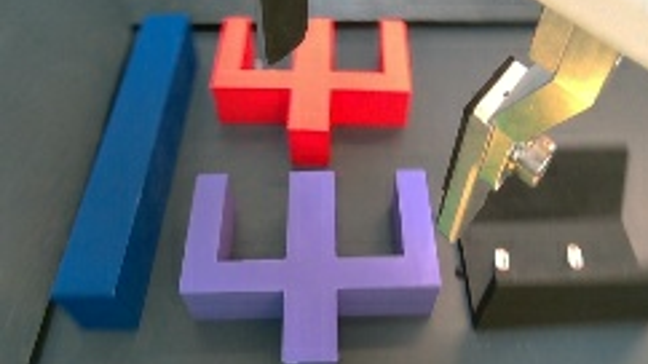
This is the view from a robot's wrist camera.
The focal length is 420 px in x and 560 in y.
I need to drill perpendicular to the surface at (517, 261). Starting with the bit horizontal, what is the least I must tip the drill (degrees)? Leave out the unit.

89

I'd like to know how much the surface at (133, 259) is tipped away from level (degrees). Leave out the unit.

90

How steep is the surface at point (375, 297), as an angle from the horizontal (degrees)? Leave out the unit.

90

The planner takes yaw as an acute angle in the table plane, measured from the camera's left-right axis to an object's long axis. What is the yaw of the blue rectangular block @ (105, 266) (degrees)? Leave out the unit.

89

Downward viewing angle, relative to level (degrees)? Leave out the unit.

51

